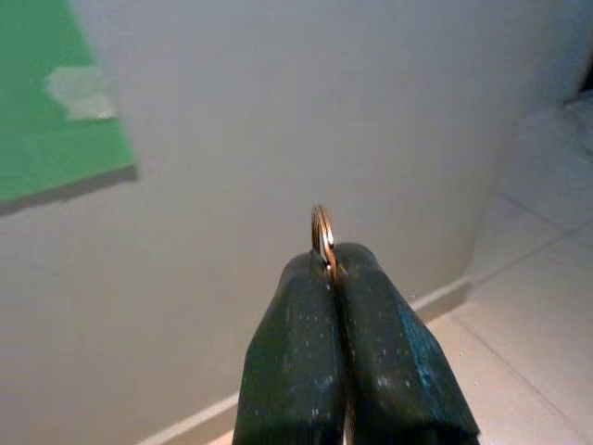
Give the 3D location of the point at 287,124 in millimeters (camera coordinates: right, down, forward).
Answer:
(-14, -113, 425)

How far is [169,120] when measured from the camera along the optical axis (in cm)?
35.8

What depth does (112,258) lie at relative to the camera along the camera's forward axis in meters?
0.41

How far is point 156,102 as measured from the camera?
1.126 feet

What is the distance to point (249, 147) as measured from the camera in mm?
418

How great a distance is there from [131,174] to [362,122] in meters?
0.28

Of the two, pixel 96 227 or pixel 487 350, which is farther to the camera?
pixel 487 350

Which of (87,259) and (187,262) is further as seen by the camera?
(187,262)

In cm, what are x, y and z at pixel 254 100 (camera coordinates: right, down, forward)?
(-4.8, -12.9, 39.0)

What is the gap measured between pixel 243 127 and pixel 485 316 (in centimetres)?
80.1

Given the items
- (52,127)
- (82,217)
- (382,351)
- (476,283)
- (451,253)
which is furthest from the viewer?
(476,283)

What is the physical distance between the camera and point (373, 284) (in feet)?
0.23

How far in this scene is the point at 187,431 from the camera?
0.69m

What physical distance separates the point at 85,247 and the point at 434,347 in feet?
1.35

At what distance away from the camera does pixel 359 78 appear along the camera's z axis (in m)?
0.44

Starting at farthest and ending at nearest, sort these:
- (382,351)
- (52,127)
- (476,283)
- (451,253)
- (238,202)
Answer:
(476,283), (451,253), (238,202), (52,127), (382,351)

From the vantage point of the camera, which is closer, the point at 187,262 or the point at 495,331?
the point at 187,262

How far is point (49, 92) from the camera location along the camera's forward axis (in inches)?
11.72

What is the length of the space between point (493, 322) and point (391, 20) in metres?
0.77

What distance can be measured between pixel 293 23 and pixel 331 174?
0.20 metres

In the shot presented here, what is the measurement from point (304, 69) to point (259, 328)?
14.89 inches

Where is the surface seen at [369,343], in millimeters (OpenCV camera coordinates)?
(11, 19, 60)

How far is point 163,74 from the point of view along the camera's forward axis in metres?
0.33
